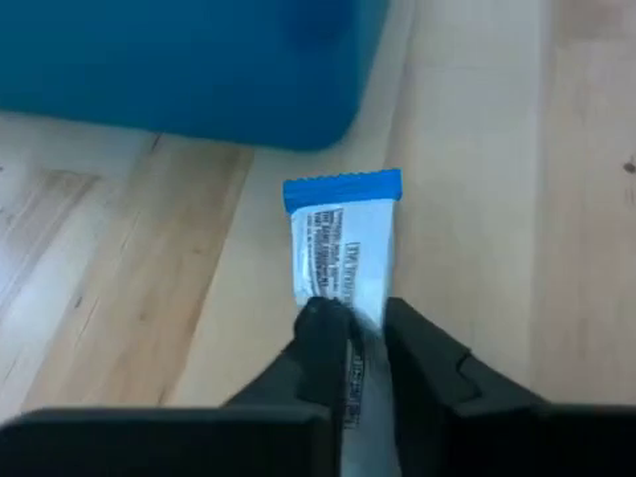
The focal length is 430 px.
**Guess how far the spot at pixel [395, 96] is from the lens. Answer in a sentence.**
Its depth is about 0.133 m.

**Looking at this photo, what's the depth of the spot at pixel [606, 349]? Answer in a sentence.**
The camera is 0.097 m from the spot at pixel [606, 349].

**How far is the blue-and-white bar near [345, 252] from me, looking through this camera? Tell me briefly.**
Estimated at 0.099 m.

**What is the true 3D distance from the blue-and-white bar near [345, 252] to the spot at pixel [256, 232]? Tell me briefly.**
approx 0.034 m

